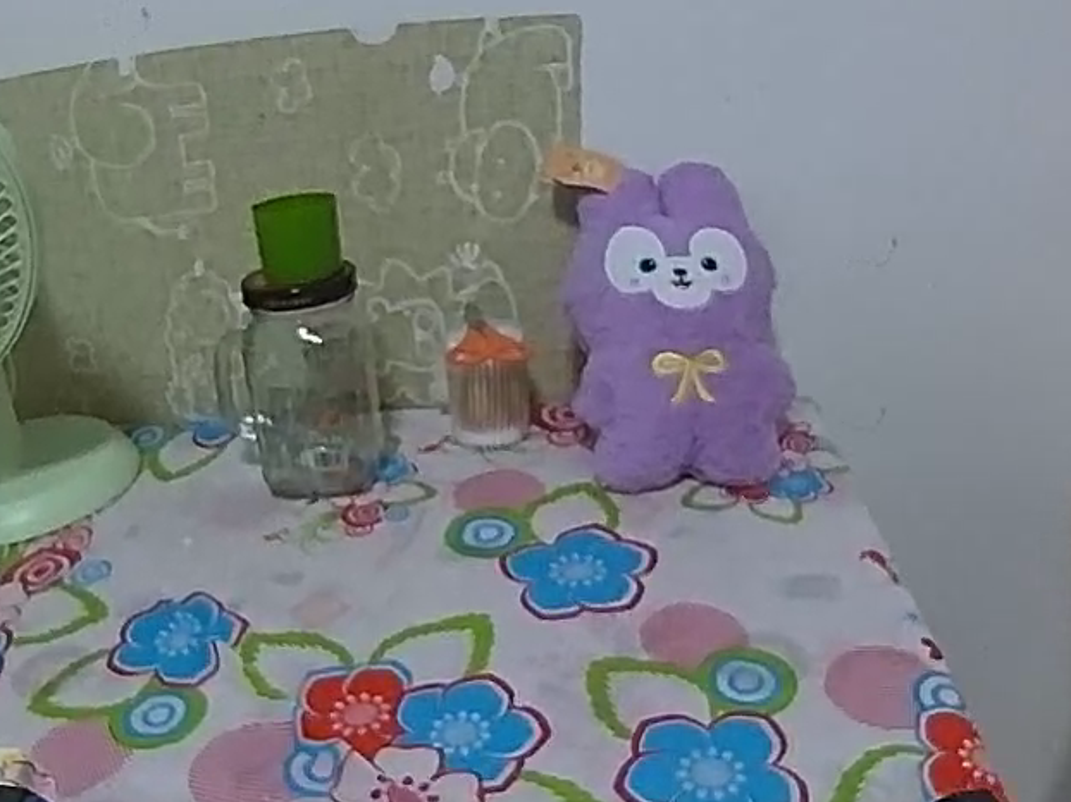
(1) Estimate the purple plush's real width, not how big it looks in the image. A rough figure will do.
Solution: about 13 centimeters
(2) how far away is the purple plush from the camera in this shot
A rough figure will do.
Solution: about 63 centimeters
